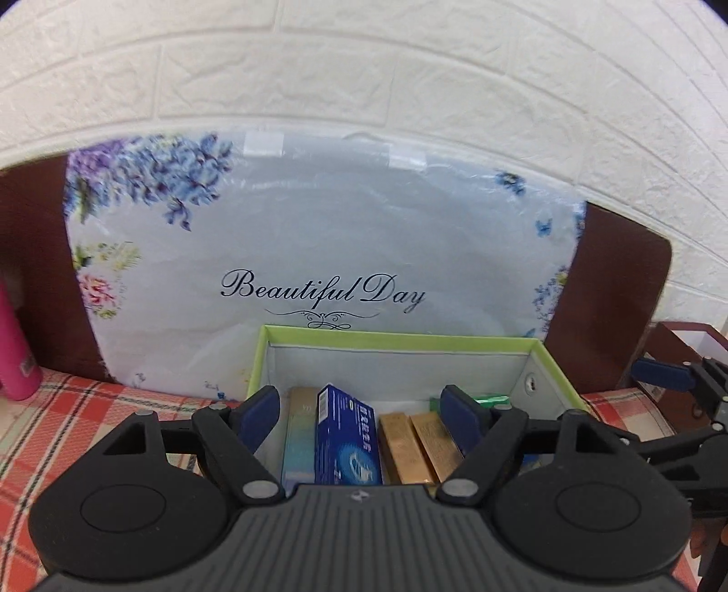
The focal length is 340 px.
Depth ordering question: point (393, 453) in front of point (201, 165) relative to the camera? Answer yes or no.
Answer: no
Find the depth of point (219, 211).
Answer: 23.6 centimetres
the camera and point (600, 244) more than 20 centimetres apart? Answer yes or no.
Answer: yes
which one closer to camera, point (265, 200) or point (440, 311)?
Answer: point (265, 200)
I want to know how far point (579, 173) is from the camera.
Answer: 27.0 centimetres
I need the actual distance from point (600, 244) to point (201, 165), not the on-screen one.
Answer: 38.1 centimetres
